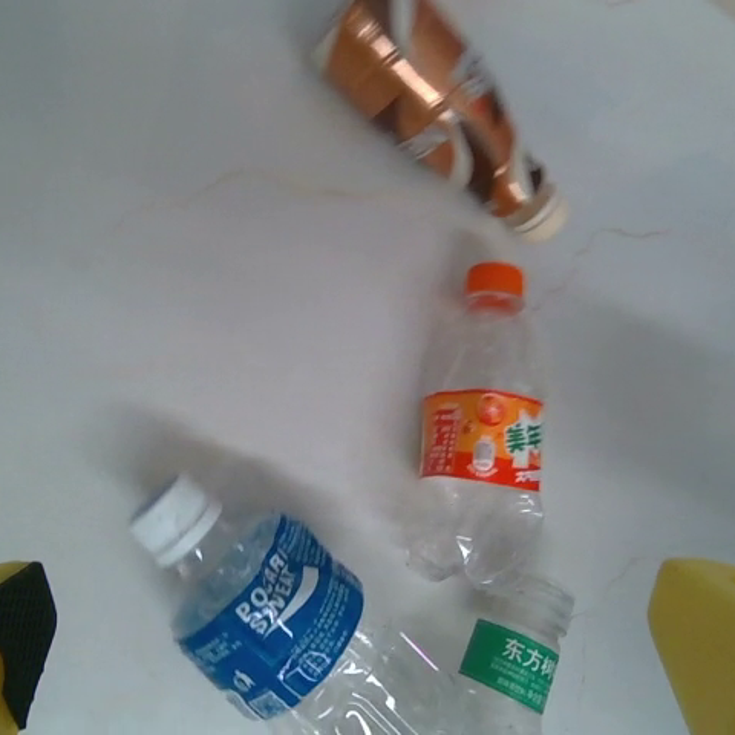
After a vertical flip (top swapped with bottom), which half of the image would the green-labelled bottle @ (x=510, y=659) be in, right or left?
right
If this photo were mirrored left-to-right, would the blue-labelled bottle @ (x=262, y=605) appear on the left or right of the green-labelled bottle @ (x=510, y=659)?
right
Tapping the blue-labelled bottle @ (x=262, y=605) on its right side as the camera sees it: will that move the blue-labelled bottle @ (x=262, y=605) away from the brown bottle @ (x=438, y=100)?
yes
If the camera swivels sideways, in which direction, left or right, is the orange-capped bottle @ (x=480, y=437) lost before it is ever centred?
left
